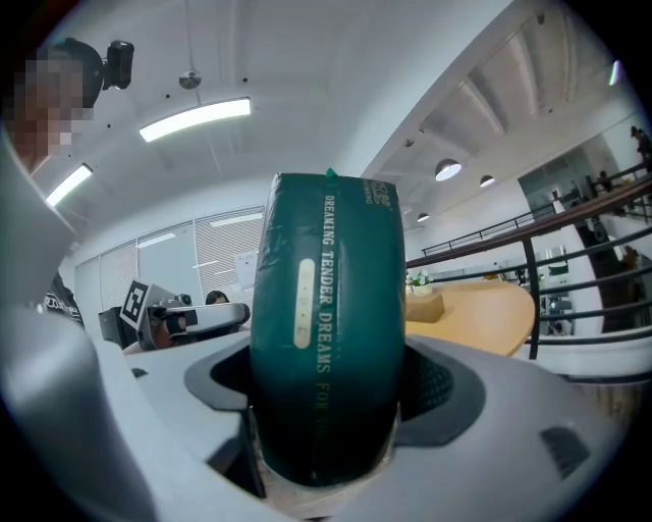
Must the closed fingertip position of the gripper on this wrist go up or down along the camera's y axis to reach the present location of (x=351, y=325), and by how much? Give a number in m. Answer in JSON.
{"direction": "up", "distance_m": 0.020}

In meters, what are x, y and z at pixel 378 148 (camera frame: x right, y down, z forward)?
(0.431, -0.907, 1.081)

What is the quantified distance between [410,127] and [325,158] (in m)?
1.423

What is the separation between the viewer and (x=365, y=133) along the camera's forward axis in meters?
1.156

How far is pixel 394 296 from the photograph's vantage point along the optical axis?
0.246 ft

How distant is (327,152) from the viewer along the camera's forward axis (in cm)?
191.4

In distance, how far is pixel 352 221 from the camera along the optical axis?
0.085m

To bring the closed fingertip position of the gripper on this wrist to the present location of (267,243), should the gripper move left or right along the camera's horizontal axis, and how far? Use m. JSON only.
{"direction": "left", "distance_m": 0.026}

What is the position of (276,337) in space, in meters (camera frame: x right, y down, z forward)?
(-0.024, 0.039, 0.068)

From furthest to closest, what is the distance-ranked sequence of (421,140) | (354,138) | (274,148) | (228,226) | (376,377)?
(421,140) → (274,148) → (228,226) → (354,138) → (376,377)

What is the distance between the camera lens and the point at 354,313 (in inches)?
2.79

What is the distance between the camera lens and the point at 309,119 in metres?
1.591

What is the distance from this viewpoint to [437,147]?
8.078 feet

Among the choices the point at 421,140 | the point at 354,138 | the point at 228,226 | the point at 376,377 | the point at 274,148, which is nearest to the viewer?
the point at 376,377

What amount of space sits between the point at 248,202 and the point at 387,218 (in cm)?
200.0

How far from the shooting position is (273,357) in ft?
0.218

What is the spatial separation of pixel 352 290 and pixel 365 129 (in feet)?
5.367

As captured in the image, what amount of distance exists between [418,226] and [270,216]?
20.489 ft

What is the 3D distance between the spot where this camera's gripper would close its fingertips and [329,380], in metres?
0.044

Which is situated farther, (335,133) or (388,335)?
(335,133)

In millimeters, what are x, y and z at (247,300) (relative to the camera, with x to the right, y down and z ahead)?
(-870, 468, 1542)

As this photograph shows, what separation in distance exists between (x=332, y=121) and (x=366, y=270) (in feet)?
7.385

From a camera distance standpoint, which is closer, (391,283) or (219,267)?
(391,283)

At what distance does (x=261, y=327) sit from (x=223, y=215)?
1.967 metres

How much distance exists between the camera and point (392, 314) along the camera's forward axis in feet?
0.237

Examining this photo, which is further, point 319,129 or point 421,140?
point 421,140

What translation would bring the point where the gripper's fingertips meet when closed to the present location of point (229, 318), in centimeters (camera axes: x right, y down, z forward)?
(-9.8, 1.3, 3.8)
